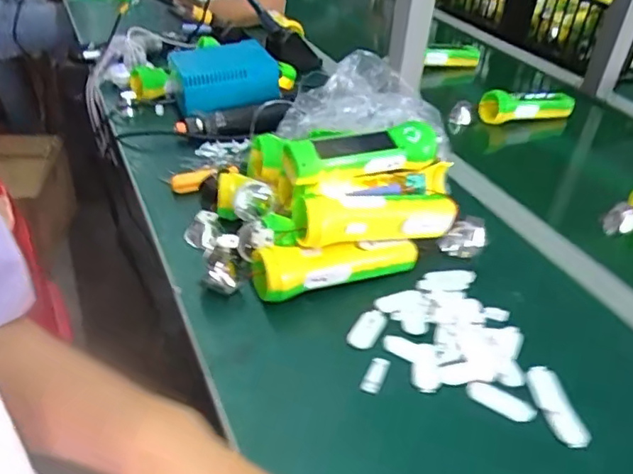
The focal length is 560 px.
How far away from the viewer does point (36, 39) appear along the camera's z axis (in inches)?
66.29

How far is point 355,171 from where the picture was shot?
0.59 meters

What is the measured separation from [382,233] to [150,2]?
1.03 metres

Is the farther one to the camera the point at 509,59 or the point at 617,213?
the point at 509,59

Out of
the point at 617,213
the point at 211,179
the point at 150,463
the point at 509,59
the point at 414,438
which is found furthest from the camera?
the point at 509,59

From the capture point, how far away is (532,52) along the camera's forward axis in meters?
1.35

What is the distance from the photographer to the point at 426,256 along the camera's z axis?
61.7 centimetres

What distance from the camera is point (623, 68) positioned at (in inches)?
46.69

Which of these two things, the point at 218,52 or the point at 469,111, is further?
the point at 469,111

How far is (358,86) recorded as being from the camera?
0.83 m

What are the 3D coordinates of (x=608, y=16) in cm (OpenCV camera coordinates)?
(60.4, -45.6, 116.8)

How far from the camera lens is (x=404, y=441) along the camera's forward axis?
1.480 feet

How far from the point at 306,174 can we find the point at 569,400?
307 mm

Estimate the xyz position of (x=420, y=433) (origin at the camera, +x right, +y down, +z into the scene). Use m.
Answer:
(0.083, 0.158, 0.453)

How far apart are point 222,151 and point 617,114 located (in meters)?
0.78

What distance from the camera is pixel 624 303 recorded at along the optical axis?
57.9cm

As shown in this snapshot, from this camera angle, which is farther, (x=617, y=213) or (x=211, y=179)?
(x=617, y=213)

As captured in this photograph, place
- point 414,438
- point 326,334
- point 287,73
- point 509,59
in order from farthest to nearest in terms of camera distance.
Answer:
1. point 509,59
2. point 287,73
3. point 326,334
4. point 414,438

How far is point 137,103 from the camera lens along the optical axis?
2.860ft

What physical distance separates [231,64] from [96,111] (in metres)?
0.30

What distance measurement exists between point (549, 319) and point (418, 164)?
20.9 cm

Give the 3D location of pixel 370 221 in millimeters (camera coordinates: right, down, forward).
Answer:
(53, -16, 556)

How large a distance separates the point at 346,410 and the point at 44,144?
5.232ft
